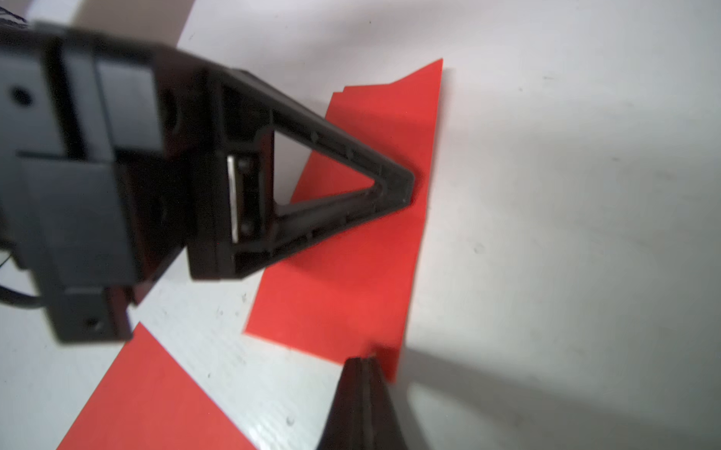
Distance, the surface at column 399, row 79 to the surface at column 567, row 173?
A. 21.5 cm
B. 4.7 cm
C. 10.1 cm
C. 10.1 cm
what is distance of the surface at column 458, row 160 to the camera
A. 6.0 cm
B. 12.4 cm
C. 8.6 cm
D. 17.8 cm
B. 12.4 cm
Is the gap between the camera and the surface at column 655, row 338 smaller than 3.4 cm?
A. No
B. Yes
A. No
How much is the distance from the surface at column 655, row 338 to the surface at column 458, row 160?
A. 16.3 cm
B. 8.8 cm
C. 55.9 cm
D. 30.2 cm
B. 8.8 cm
